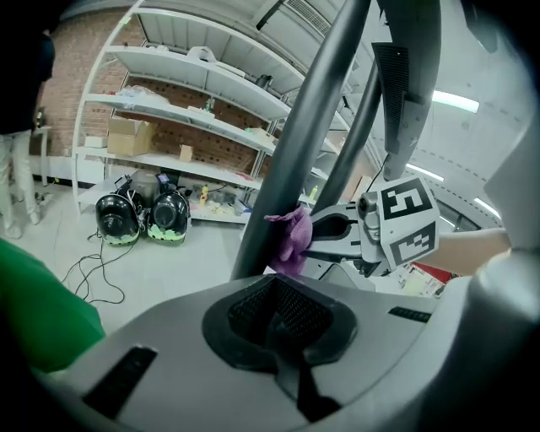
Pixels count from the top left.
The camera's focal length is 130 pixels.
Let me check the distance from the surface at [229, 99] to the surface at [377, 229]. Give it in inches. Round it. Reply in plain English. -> ~72 in
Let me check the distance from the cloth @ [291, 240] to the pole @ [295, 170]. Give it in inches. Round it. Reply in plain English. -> ~3 in
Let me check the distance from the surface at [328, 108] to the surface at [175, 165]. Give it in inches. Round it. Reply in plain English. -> ~44 in
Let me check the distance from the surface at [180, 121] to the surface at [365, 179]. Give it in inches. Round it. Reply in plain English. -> ~189 in
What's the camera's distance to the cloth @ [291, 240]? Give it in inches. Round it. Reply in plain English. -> Maybe 6 in.
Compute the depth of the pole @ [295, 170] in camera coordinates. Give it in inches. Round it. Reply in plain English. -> I'd estimate 5 in.
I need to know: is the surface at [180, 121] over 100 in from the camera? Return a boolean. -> False
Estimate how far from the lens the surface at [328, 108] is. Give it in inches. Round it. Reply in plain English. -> The surface at [328, 108] sits about 4 in away.
